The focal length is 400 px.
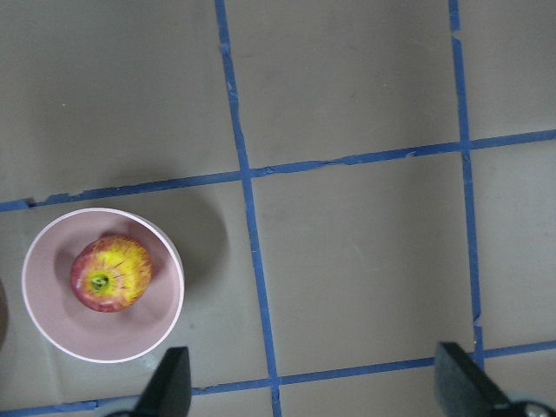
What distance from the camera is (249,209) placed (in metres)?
0.432

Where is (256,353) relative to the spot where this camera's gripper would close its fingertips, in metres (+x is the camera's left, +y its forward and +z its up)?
(0.041, 0.294, -0.106)

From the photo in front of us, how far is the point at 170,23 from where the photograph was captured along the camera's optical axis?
0.406 meters

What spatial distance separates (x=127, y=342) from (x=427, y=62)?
0.420m

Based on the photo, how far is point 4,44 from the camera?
406mm

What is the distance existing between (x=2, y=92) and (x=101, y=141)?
0.367ft

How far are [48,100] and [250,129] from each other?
0.693 feet

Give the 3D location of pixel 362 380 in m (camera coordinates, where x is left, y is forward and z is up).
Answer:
(-0.091, 0.459, -0.201)

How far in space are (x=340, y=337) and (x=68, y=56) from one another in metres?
0.416

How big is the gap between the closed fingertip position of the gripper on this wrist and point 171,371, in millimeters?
58

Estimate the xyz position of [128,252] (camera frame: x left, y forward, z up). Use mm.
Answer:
(147, 381, -44)

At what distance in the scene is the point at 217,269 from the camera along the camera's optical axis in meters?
0.441

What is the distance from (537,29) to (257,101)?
299 millimetres

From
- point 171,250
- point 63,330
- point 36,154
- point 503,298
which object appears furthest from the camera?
point 503,298

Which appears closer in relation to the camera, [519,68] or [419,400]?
[519,68]

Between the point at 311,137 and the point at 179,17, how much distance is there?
18.0 cm

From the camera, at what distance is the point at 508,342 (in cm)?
45.7

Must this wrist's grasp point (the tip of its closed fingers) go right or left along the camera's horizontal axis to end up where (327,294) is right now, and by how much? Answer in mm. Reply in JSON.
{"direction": "right", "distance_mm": 39}

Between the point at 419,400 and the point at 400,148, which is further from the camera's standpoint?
the point at 419,400

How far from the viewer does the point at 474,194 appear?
1.424 ft

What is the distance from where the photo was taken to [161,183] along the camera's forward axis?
42.8cm

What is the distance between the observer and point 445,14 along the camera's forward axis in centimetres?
41.0

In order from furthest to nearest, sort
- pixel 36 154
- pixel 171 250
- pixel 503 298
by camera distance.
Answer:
pixel 503 298
pixel 36 154
pixel 171 250

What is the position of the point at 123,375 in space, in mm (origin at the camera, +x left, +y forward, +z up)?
(182, 457, -194)

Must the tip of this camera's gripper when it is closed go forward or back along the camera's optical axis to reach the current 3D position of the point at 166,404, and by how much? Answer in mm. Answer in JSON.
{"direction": "back", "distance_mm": 44}

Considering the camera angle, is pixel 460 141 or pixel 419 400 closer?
pixel 460 141

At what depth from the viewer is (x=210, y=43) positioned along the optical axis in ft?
1.343
